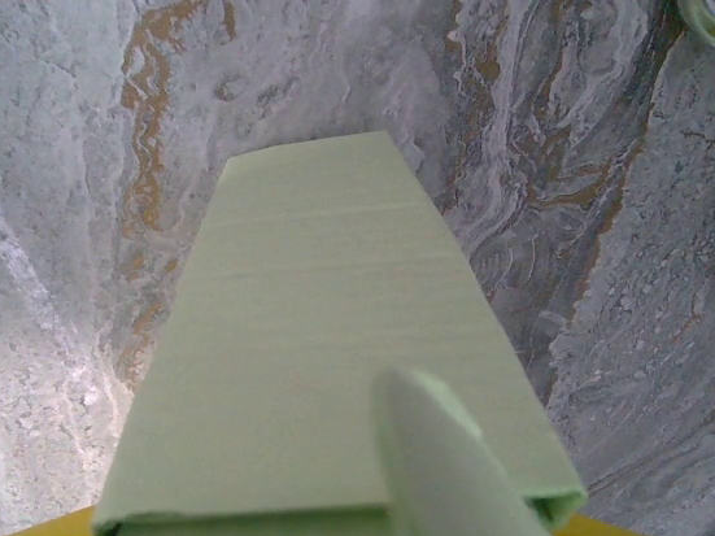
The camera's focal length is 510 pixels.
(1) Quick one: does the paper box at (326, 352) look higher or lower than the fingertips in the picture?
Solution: Higher.
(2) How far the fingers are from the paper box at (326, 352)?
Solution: Roughly 1.5 inches.
